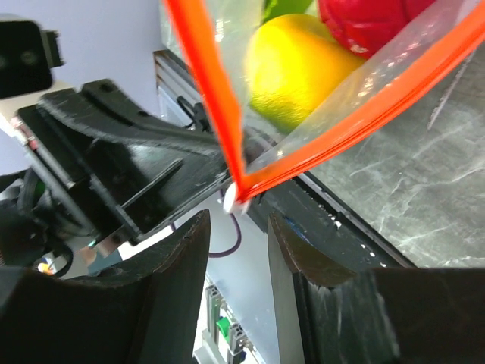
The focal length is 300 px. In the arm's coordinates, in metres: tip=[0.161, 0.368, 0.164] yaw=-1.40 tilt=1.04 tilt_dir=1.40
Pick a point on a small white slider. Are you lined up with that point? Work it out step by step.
Small white slider: pixel (230, 196)
Going straight down, the gripper lands at: (416, 146)
Offset right in the image ~ -0.002 m
Offset up in the image ~ 0.013 m, after correcting for the viewing angle (in raw pixels, the point is below the landing spot)
Image right, in the arm's axes = (cos(yaw), sin(yaw)) = (cos(-1.40), sin(-1.40)) = (0.170, -0.985)
Image up, in the arm's axes = (-sin(yaw), cos(yaw)) = (0.985, 0.170)
Move = offset right * image right + offset up * image up = -0.002 * (0.170, -0.985) + 0.013 * (0.985, 0.170) = (0.012, 0.004) m
New position = tip + move = (0.161, 0.368) + (0.012, 0.004) = (0.173, 0.372) m
Length of the move = sqrt(0.012**2 + 0.004**2) = 0.013 m
Lined up (within 0.02 m)? 0.013 < 0.02, so yes
